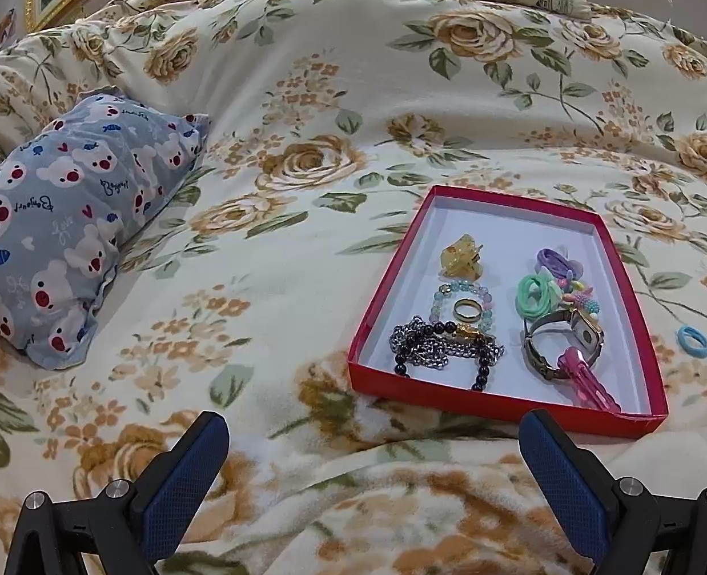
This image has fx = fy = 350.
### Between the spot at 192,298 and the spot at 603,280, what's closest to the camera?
The spot at 603,280.

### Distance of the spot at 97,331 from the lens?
About 351 mm.

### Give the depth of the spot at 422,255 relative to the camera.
About 340 mm.

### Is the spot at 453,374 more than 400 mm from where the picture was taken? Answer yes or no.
No.

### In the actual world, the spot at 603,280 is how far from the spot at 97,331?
About 577 mm.

